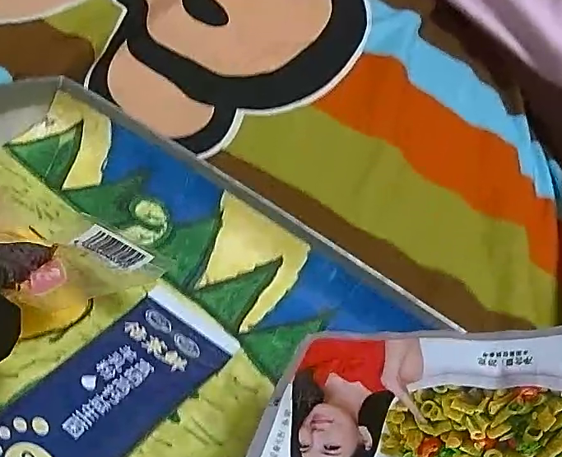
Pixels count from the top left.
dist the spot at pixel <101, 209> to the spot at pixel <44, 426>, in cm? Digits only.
14.9

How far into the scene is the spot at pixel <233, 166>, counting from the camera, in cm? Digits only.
37.8

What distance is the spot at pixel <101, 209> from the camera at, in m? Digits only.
0.301

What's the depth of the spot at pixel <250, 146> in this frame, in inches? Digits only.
15.5

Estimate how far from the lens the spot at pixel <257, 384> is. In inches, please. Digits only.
9.8

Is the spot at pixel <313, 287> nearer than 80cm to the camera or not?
yes

